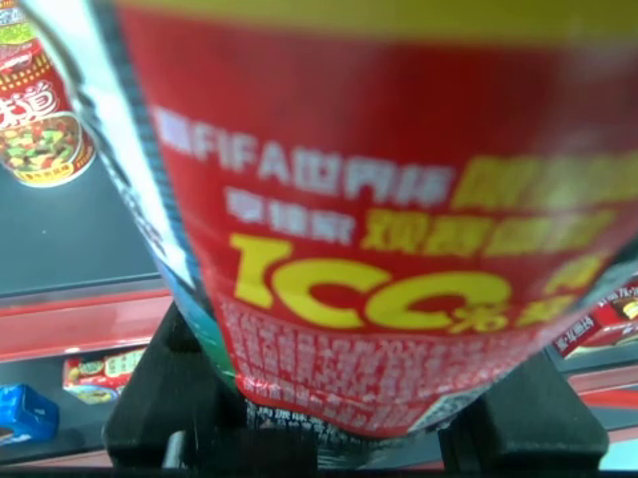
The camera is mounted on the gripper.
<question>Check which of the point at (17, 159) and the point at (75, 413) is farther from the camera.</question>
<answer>point at (75, 413)</answer>
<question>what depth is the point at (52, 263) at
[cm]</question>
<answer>28</answer>
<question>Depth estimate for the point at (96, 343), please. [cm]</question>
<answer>29</answer>
